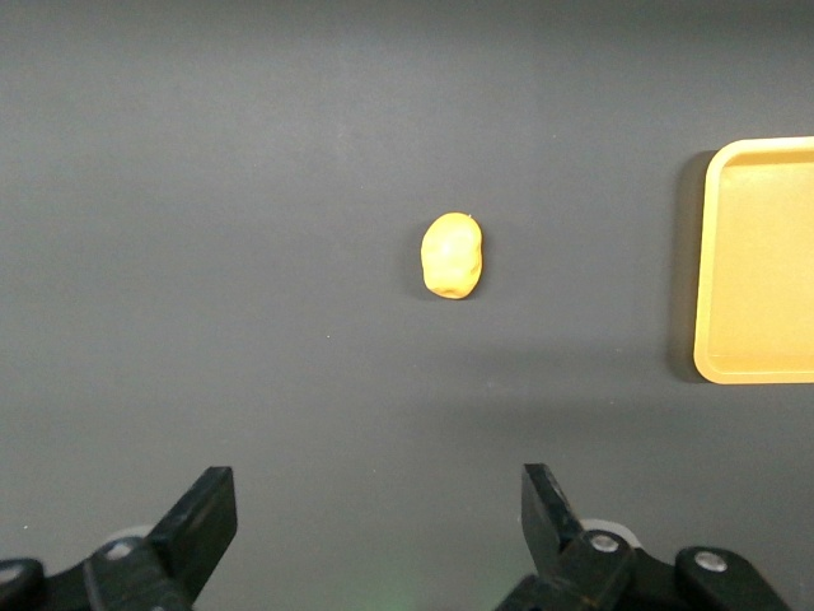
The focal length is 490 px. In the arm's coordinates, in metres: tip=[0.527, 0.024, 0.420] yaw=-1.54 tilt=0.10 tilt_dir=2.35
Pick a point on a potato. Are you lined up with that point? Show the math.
Potato: at (453, 256)
Where the gripper would land: (428, 307)
Error right in the picture ≈ 0.029 m
Error up in the picture ≈ 0.062 m
Picture right, in the arm's axes = (cos(yaw), sin(yaw)) = (cos(-1.54), sin(-1.54)) = (0.031, -1.000)
Picture up, in the arm's axes = (-sin(yaw), cos(yaw)) = (1.000, 0.031)
Move = error right * picture right + error up * picture up = 0.029 * (0.031, -1.000) + 0.062 * (1.000, 0.031) = (0.063, -0.027) m
New position = tip + move = (0.527, 0.024) + (0.063, -0.027) = (0.590, -0.003) m
Length of the move = sqrt(0.063^2 + (-0.027)^2) = 0.069 m
Lined up (within 0.02 m)? 0.069 >= 0.02, so no
